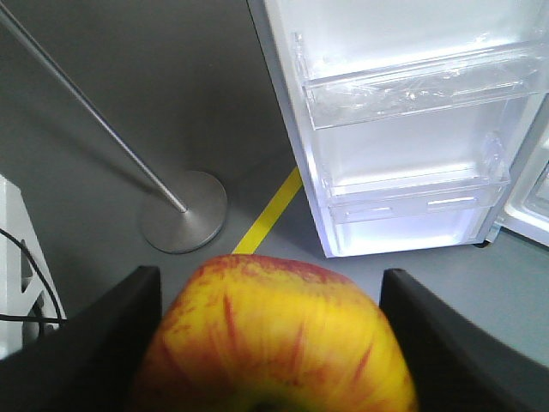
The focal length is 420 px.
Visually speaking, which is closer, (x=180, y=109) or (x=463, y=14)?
(x=463, y=14)

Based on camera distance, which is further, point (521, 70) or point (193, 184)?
point (193, 184)

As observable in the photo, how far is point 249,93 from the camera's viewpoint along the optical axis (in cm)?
149.4

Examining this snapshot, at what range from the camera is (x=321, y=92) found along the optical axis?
0.442m

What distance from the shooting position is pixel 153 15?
1.871 metres

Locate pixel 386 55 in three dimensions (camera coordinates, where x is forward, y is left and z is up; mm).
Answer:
(497, -132, 160)

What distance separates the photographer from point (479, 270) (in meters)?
1.024

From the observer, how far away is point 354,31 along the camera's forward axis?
0.469 m

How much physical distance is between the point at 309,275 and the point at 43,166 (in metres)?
1.673

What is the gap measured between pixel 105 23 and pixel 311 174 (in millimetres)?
1656

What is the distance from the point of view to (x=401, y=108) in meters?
0.474

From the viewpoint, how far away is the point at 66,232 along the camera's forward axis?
1.363m

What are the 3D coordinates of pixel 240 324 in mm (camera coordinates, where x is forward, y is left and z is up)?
(86, 7, -27)

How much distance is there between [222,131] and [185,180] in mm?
226

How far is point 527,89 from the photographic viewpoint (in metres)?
0.452

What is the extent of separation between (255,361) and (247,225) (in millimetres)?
1145

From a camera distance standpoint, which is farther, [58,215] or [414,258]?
[58,215]
